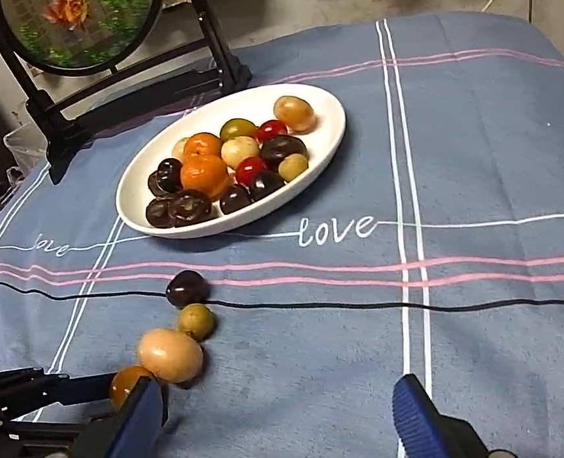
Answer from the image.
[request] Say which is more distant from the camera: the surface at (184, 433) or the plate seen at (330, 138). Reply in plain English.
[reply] My answer is the plate seen at (330, 138).
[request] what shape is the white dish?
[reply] it's an oval.
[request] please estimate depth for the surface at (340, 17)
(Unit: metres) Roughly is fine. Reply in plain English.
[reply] About 1.06m from the camera.
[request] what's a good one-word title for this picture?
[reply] assortment
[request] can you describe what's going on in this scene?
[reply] a white dish piled with small round items in orange, red, green, cream and dark brown sits on a blue-grey cloth with white, pink and black lines. a few more round items lie on the cloth nearby, close to the dark gripper at the bottom. a black stand holding a round decorative panel is in the top left.
